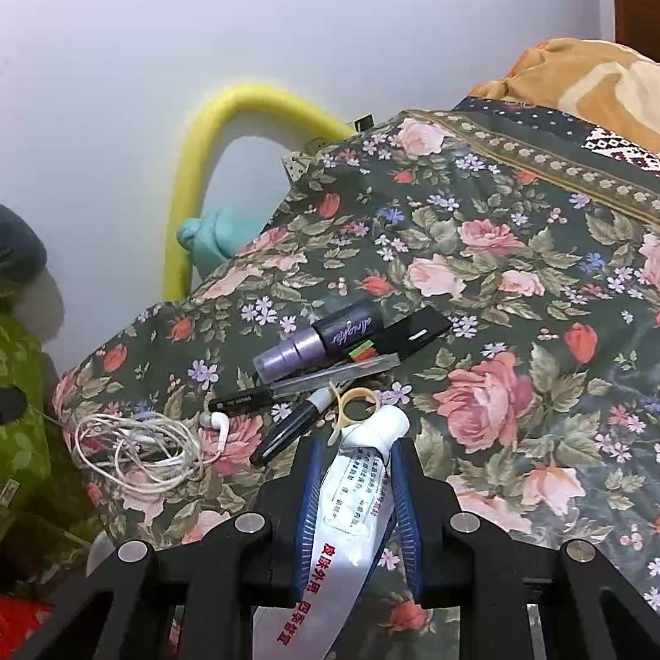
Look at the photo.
Q: Compared with the purple tube seen at (325, 342), which side edge of the frame is the earbud seen at (218, 421) closer to, left or right?
A: left
Q: If the earbud seen at (218, 421) were pushed to the right in the image, would it end up nearer the photo's centre?
A: yes
